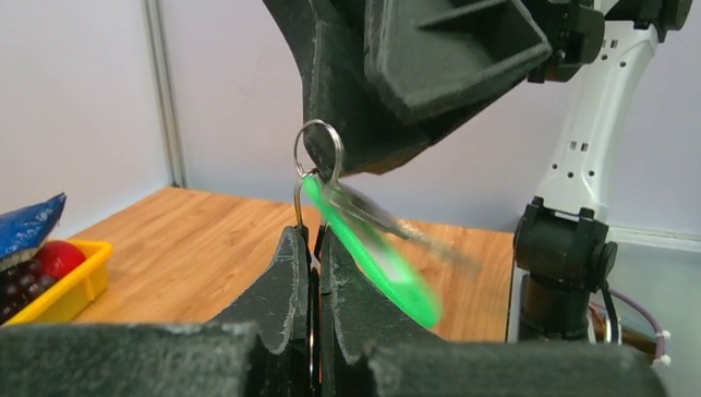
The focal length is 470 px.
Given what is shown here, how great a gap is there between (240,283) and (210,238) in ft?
0.524

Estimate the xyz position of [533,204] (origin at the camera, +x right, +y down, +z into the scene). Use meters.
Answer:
(0.188, 0.006, 0.501)

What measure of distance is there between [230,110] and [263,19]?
0.200 metres

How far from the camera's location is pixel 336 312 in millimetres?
84

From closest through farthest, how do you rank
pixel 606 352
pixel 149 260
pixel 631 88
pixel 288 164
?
pixel 606 352
pixel 631 88
pixel 149 260
pixel 288 164

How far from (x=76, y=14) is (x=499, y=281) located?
80.8 centimetres

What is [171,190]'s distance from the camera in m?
0.983

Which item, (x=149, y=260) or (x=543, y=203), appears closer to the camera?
(x=543, y=203)

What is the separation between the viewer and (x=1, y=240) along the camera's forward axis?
1.668 ft

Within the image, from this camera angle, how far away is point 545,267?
493 mm

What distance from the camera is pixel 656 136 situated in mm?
717

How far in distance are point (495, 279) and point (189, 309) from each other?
1.336 ft

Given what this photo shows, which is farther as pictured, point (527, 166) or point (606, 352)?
point (527, 166)

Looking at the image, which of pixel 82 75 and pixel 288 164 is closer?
pixel 82 75

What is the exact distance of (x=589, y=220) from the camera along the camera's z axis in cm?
46.6

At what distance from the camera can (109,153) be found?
87.5 cm

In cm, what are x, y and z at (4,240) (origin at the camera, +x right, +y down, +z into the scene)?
(-39.4, 4.8, 50.9)

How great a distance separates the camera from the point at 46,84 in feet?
2.410

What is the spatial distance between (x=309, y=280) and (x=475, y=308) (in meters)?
0.531

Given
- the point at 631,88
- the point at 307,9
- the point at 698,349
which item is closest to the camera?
the point at 307,9

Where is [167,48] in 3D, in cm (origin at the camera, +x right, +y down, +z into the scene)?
(-38.5, -31.5, 95.3)

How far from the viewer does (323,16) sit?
0.590ft

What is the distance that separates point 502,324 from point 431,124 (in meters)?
0.444
